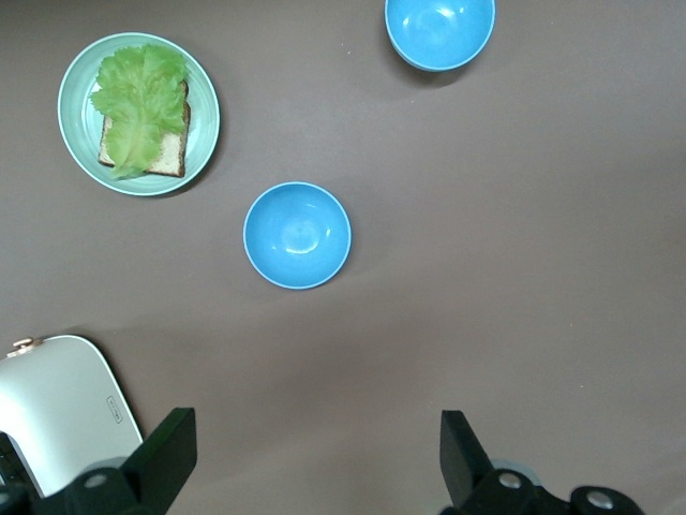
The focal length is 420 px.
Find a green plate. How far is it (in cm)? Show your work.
Pixel: (79, 118)
Opposite edges: (138, 33), (138, 195)
Apparent size = 195 - 33 = 162 px
True size ≈ 20.0 cm
Depth = focal length * true size / apparent size = 420 * 20.0 / 162 = 51.9 cm
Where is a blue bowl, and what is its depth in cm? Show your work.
Pixel: (296, 230)
Opposite edges: (243, 235), (351, 235)
Apparent size = 351 - 243 = 108 px
True size ≈ 13.6 cm
Depth = focal length * true size / apparent size = 420 * 13.6 / 108 = 52.9 cm
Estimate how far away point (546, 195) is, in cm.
58.3
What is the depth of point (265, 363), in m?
0.59
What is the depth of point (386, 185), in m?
0.57
